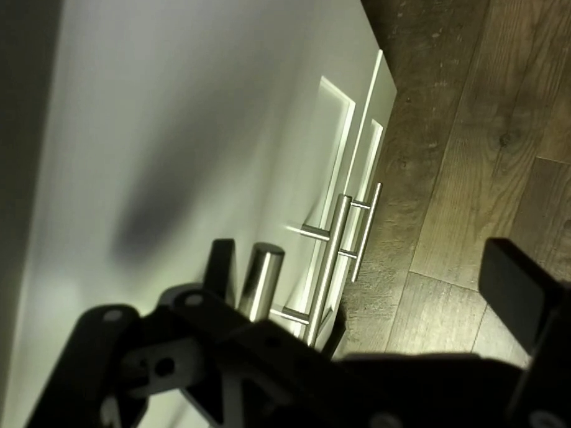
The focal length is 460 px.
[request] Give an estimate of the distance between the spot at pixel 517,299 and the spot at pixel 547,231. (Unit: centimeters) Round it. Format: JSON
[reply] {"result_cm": 83}
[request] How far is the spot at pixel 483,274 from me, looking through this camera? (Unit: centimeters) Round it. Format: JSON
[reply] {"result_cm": 16}
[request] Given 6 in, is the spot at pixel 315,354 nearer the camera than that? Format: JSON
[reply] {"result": true}
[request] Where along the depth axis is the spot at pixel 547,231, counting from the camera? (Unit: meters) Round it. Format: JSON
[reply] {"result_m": 0.85}
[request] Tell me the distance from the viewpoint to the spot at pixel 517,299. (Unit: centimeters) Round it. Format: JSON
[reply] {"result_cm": 14}
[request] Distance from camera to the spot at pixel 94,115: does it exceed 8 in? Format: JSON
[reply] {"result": false}
